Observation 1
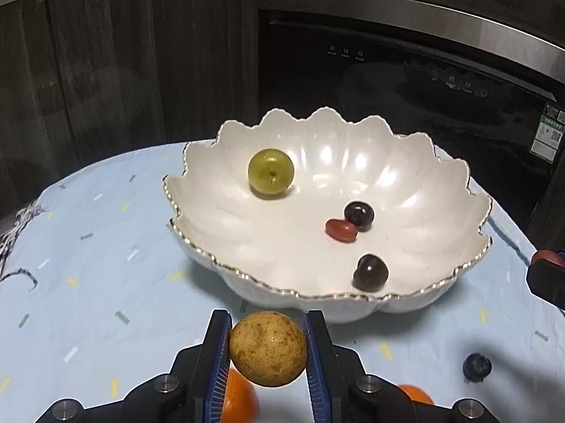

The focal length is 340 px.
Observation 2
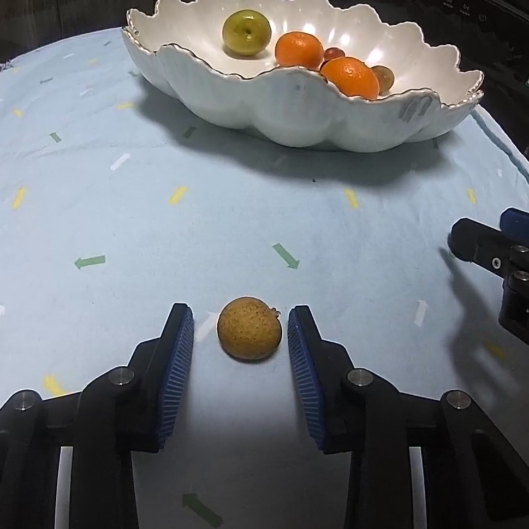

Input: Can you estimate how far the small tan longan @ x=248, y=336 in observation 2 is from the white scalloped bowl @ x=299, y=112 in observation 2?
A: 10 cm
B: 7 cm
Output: A
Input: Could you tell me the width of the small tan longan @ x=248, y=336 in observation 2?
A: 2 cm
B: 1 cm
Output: A
